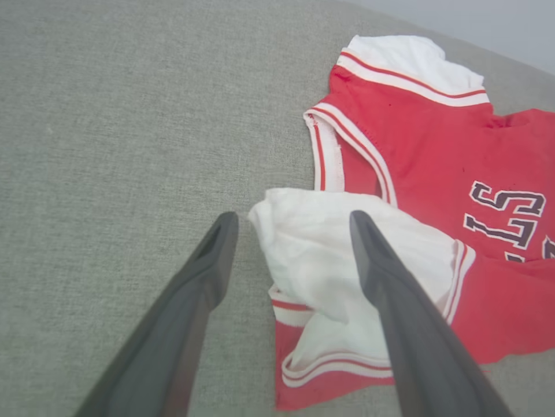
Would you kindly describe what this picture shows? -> Two dark gripper fingers reach over crumpled red and white fabric with striped trim and some dark lettering, lying on a plain grey surface.
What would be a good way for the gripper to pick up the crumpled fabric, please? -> Gently pinch a raised fold of the cloth between the jaws and lift slowly so that it doesn't slip or snag.
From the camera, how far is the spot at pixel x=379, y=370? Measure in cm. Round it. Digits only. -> 16
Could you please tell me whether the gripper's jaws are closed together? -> No, the two jaws are spread apart.
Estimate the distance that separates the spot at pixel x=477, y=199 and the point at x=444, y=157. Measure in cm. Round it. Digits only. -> 5
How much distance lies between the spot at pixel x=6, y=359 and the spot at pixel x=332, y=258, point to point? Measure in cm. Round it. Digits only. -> 17
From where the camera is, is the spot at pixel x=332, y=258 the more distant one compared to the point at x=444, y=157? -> no
